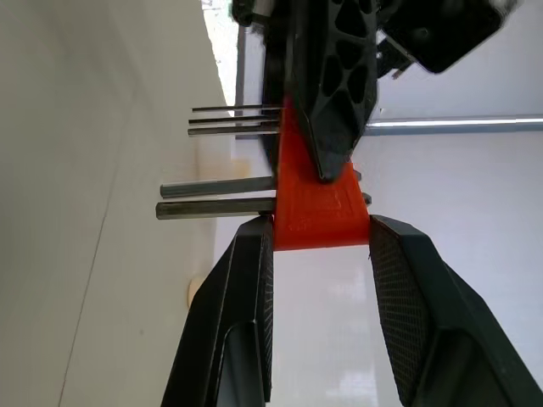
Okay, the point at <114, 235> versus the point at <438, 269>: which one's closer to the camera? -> The point at <438, 269>.
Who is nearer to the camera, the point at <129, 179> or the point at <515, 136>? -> The point at <129, 179>.
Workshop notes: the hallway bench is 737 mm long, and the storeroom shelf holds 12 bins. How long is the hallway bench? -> The hallway bench is 737 mm long.
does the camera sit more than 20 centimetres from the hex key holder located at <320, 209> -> No.
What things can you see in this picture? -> I can see a red holder with metal rods sticking out, two dark gripper fingers, a black mechanical part, a shiny metal bar and pale surfaces.
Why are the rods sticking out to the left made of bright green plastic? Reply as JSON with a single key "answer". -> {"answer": "They aren't bright green plastic; the rods are grey and look like metal."}
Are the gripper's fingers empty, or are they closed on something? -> Closed on something
